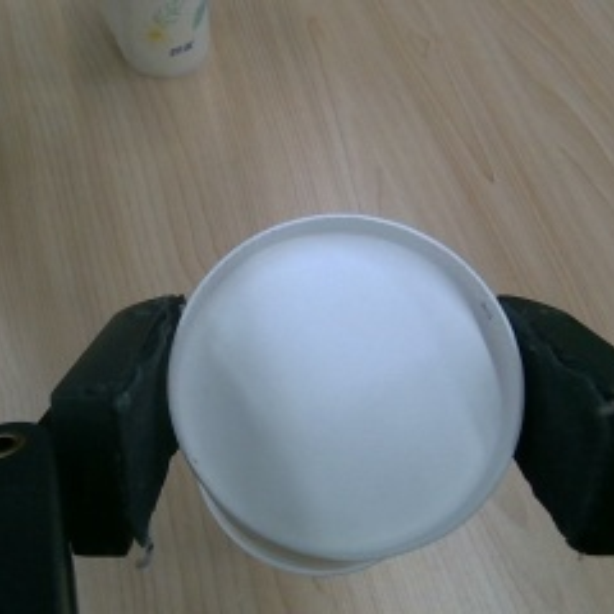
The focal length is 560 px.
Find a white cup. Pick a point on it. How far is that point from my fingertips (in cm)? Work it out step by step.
Where the fingertips would meet: at (334, 339), depth ≈ 11.2 cm
White cup: at (346, 390), depth ≈ 8.2 cm
Forward = object depth - fingertip depth = 8.2 - 11.2 = -3.0 cm
Right of the fingertips ≈ -0.1 cm
Down from the fingertips ≈ 0.6 cm
Distance = √(forward² + right² + down²) = √((-3.0)² + (-0.1)² + 0.6²) = 3.1 cm
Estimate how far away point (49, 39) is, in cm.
33.5
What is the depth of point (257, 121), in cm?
31.6
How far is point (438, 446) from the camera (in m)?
0.080
